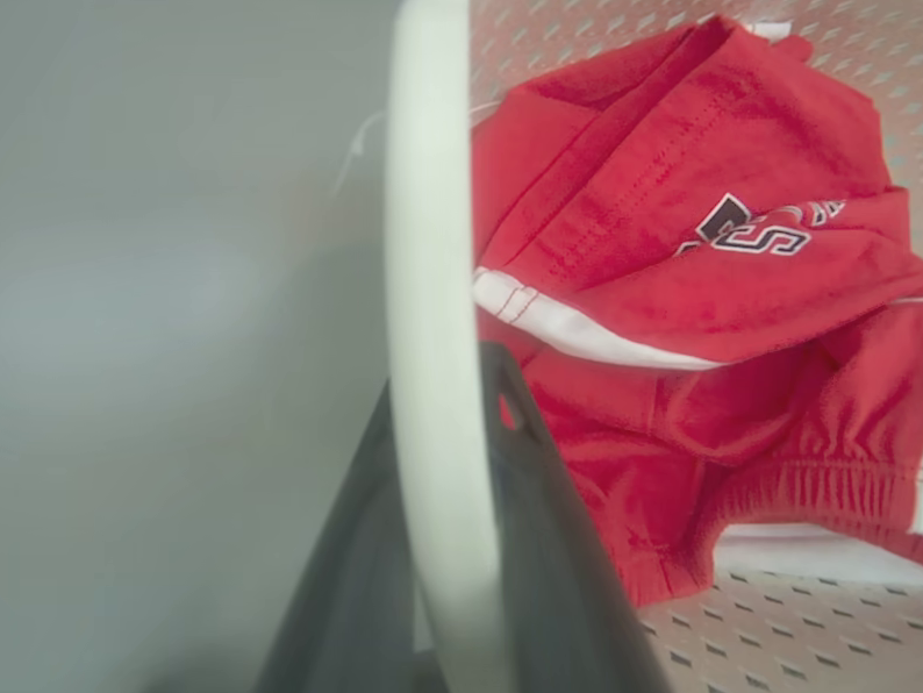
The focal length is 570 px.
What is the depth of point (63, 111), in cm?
21.0
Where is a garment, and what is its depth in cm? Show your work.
Location: (709, 278)
Opposite edges: (791, 36), (791, 522)
Span in pixels = 522 − 36 = 486 px
Actual span ≈ 17.0 cm
Distance from the camera = focal length × actual span / span in pixels = 570 × 17.0 / 486 = 19.9 cm
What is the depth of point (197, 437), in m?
0.223
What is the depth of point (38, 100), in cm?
20.7
